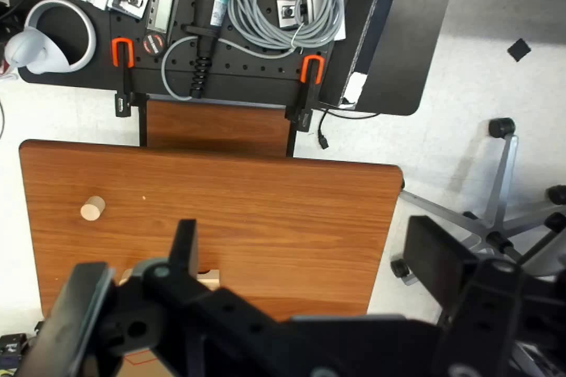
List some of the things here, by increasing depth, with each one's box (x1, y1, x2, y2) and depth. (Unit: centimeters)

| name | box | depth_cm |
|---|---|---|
| coiled gray cable | [227, 0, 344, 49] | 50.5 |
| orange black clamp | [111, 38, 135, 117] | 53.3 |
| orange black clamp | [286, 54, 325, 132] | 54.9 |
| wooden cylinder | [80, 196, 106, 221] | 58.4 |

